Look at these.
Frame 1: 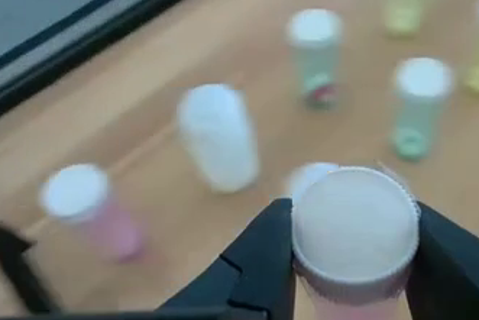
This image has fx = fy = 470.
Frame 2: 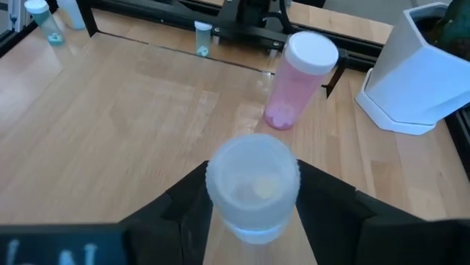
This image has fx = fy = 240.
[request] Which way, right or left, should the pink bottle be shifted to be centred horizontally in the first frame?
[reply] Right
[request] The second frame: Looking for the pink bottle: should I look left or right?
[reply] Right
